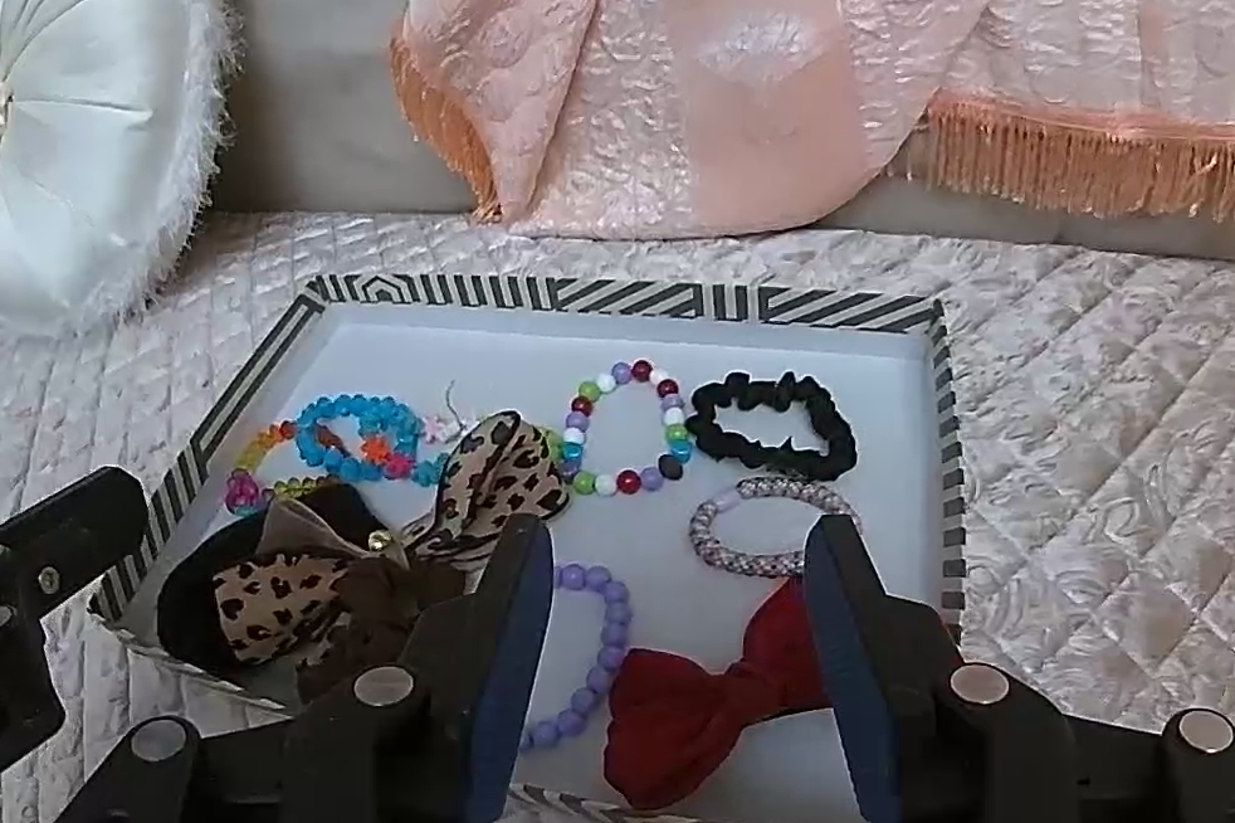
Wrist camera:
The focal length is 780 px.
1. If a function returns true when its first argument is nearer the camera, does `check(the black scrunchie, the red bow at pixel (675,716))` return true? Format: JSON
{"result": "no"}
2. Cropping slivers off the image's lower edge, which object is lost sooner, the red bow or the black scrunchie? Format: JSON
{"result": "the red bow"}
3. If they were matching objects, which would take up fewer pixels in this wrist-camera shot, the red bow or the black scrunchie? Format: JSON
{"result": "the black scrunchie"}
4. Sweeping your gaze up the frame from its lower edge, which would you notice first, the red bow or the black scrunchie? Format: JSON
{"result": "the red bow"}
